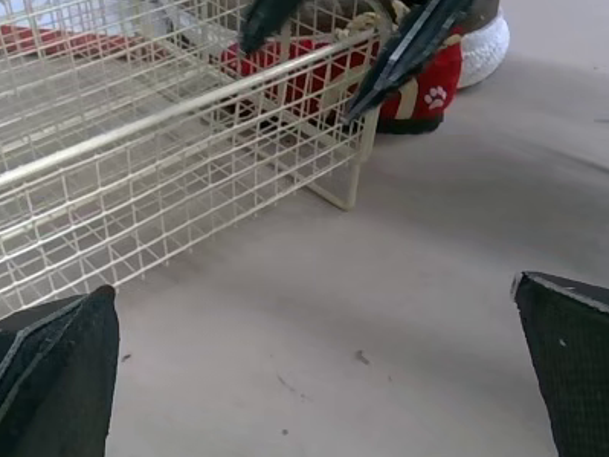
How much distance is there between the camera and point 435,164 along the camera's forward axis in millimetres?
373

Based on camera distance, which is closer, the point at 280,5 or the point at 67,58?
the point at 280,5

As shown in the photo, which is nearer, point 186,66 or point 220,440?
point 220,440

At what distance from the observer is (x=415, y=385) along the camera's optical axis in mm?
249

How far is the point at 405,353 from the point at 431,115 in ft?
0.610

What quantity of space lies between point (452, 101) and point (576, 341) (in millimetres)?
369

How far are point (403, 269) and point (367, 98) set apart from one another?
0.099 m

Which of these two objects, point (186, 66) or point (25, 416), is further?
point (186, 66)

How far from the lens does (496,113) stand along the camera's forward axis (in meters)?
0.427

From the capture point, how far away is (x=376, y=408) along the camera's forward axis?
239mm

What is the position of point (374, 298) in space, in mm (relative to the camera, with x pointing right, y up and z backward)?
(32, -33, -285)

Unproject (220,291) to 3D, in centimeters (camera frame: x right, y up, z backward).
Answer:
(-4.0, -2.9, -27.8)

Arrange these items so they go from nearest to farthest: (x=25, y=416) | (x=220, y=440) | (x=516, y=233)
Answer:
(x=25, y=416), (x=220, y=440), (x=516, y=233)

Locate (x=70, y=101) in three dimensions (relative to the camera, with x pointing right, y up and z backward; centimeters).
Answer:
(-15.8, 8.6, -39.7)

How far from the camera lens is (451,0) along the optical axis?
0.247 m

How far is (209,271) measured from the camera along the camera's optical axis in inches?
11.34

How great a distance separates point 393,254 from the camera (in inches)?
12.16

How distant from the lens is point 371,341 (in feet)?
0.870

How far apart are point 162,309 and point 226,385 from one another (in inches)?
1.98

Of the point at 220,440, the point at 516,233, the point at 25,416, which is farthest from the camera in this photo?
the point at 516,233

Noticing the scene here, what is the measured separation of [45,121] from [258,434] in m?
0.267

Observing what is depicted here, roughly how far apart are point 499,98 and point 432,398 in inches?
10.59

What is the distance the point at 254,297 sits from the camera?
0.913 feet
